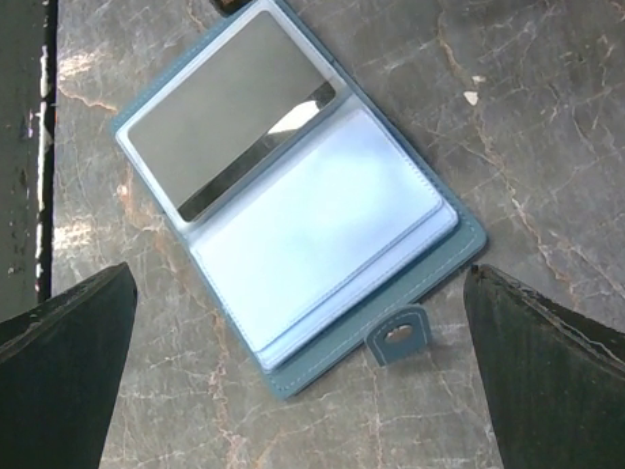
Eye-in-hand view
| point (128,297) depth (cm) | 14.5 |
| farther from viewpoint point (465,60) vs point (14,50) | point (14,50) |
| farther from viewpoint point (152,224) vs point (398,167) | point (152,224) |
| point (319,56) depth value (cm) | 24.5 |
